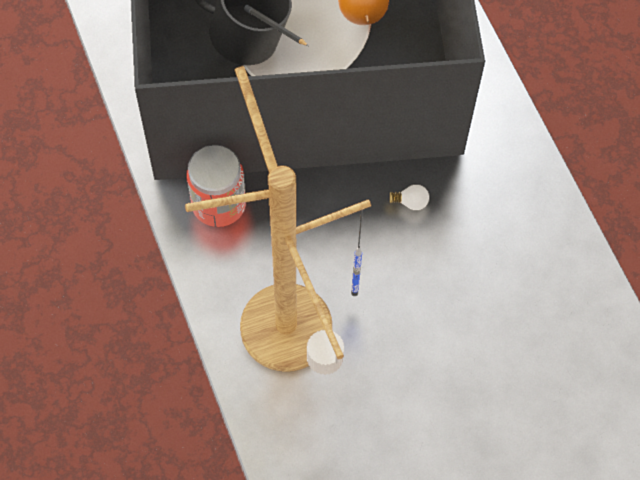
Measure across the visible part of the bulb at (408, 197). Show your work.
Actual size ≈ 4.8 cm
Edges: (390, 197), (428, 197)
Size in the image = 428 − 390 = 38 px
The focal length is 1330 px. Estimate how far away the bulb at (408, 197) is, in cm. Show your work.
Depth = focal length × actual size / size in the image = 1330 × 4.8 / 38 = 168.0 cm
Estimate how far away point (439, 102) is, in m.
1.58
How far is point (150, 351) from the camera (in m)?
2.40
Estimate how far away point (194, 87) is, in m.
1.50
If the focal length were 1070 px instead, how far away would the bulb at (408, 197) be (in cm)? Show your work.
Depth = focal length × actual size / size in the image = 1070 × 4.8 / 38 = 135.2 cm
